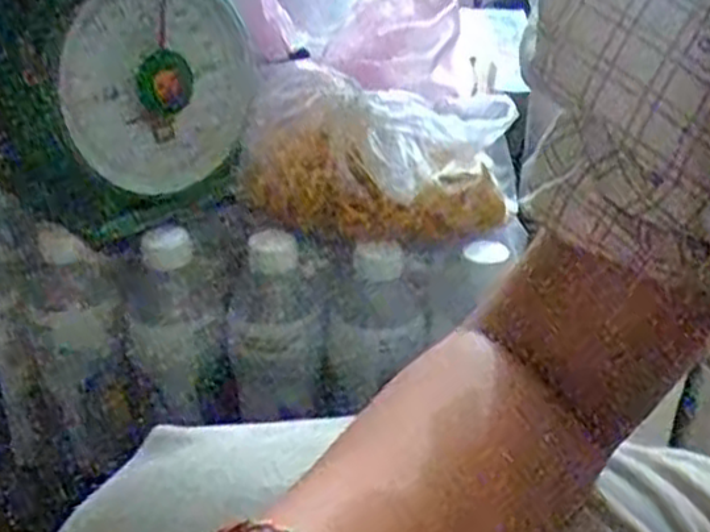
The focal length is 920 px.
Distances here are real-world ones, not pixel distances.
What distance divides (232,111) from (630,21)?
37.2cm

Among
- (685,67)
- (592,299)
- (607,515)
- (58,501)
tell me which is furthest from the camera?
(58,501)

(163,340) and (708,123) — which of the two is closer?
(708,123)

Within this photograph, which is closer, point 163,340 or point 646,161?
point 646,161

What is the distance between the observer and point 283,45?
0.683 meters

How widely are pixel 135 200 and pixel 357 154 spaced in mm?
144

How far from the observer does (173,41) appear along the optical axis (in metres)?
0.560

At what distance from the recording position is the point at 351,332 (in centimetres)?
56.7

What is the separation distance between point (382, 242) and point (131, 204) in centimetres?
16.1

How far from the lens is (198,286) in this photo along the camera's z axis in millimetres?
575

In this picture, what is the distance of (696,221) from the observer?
0.881 ft

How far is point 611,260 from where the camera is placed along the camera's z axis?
0.299 meters

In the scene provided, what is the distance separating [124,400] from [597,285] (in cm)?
38.4

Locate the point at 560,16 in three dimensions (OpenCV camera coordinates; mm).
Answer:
(59, -72, 263)

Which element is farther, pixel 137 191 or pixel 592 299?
pixel 137 191

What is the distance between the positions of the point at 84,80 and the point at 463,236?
0.776 ft

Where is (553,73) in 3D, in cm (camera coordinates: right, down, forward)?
(5.8, -5.7, 26.9)

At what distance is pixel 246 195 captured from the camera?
0.579 metres

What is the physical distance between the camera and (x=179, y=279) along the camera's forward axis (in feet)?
1.879

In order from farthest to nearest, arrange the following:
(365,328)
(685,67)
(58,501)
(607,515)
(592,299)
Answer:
(58,501) > (365,328) > (607,515) > (592,299) > (685,67)

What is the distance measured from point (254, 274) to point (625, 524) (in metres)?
0.280

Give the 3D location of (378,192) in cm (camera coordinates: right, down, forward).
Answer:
(1.4, -4.3, 54.4)

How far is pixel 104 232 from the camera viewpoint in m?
0.564
